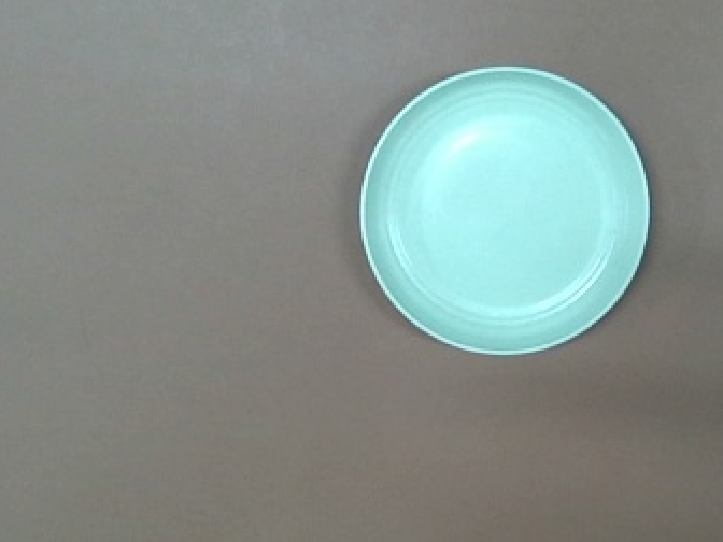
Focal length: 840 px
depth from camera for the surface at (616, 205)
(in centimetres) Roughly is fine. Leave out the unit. 58
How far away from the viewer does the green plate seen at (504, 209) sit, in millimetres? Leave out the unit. 594
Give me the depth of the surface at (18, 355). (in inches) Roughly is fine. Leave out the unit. 27
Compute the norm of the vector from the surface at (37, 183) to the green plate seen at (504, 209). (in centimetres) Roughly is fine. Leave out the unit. 34
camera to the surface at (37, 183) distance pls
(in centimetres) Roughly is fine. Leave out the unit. 65
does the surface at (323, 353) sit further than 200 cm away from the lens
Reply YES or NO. NO
